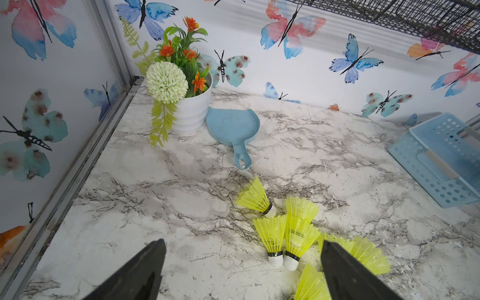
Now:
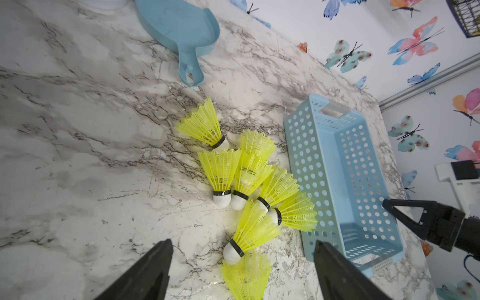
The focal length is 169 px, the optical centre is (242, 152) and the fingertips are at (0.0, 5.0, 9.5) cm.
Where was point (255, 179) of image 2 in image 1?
[303, 241]
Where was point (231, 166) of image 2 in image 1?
[280, 229]
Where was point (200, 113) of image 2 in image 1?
[251, 191]
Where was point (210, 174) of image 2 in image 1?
[263, 237]
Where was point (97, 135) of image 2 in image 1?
[189, 214]
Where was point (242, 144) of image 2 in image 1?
[287, 209]
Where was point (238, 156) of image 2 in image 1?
[284, 221]
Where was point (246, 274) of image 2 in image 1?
out of view
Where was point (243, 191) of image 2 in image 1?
[294, 252]
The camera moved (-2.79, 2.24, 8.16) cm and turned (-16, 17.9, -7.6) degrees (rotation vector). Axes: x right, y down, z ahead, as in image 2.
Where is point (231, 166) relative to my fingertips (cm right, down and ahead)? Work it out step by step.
Match in image 1: (280, 229)
Lens distortion: small, but non-square pixels can throw off triangulation
Depth ≈ 23.6 cm
Right of the camera ≈ -1.5 cm
Down from the camera ≈ 1.8 cm
Offset = (right, down, depth) - fingertips = (-1.5, 1.8, 23.6) - (0.0, 5.0, 9.5) = (-1.5, -3.2, 14.1) cm
If I closed now, would that point be between the fingertips? no
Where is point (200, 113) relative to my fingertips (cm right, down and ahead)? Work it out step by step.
Match in image 1: (251, 191)
Lens distortion: small, but non-square pixels can throw off triangulation
Depth ≈ 22.7 cm
Right of the camera ≈ -5.6 cm
Down from the camera ≈ -4.9 cm
Offset = (right, down, depth) - fingertips = (-5.6, -4.9, 22.7) - (0.0, 5.0, 9.5) = (-5.6, -9.9, 13.2) cm
If I closed now, would that point be between the fingertips? no
